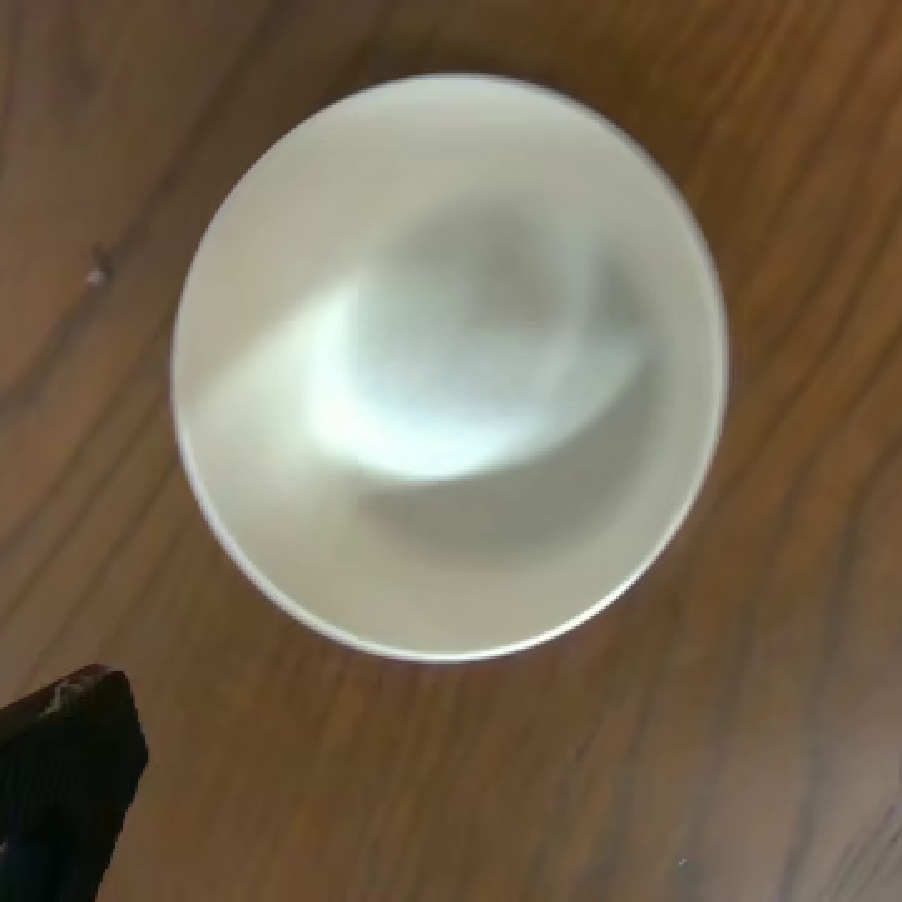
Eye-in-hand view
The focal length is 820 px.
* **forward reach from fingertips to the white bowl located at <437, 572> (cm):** 9.5
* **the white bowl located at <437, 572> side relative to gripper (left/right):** left
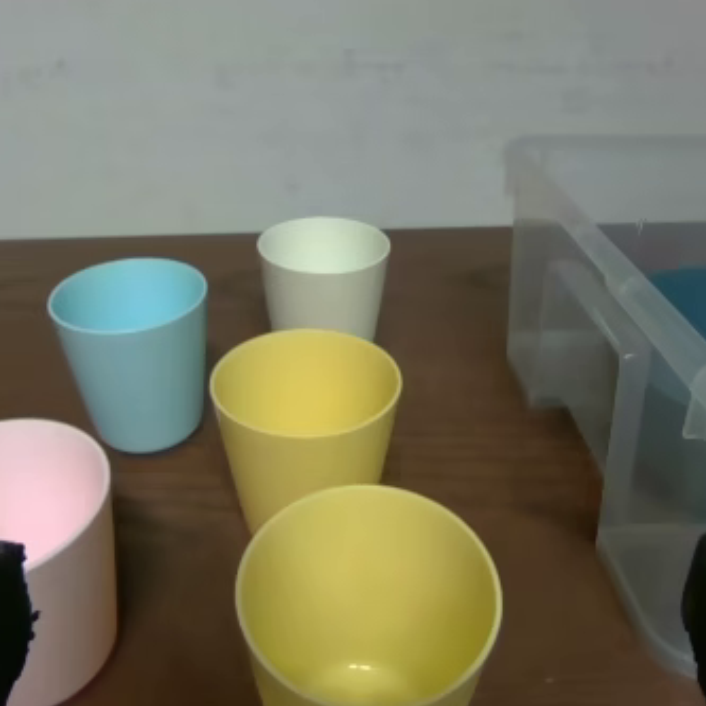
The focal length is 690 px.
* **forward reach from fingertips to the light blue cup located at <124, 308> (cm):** 26.0
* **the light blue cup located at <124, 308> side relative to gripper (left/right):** left
